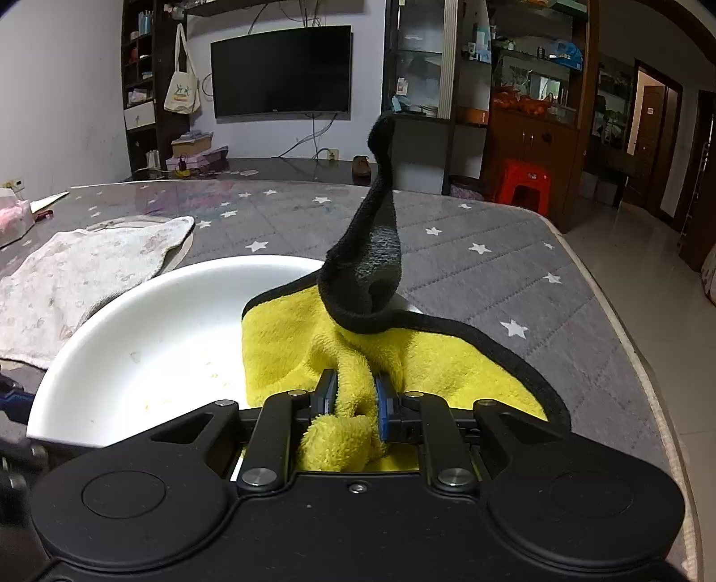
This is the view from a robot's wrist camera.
camera to the surface at (397, 83) distance pls
[meters] Leave out the unit. Answer: 1.54
How far is it from the surface at (461, 165) over to the surface at (102, 171), in meters? Leave out the unit. Answer: 2.58
What's the z-distance of the surface at (245, 365) from the camera, in meters? Leave out the unit. Answer: 0.17
Less than 5 m between the lens and the surface at (606, 90)? Answer: Yes
If I'm looking through this camera, how far away is the surface at (152, 53), in meters? Leave out the unit. Answer: 1.55
How far is the surface at (555, 534) from where the picture was taken, in meters? Leave out the unit. Answer: 0.04
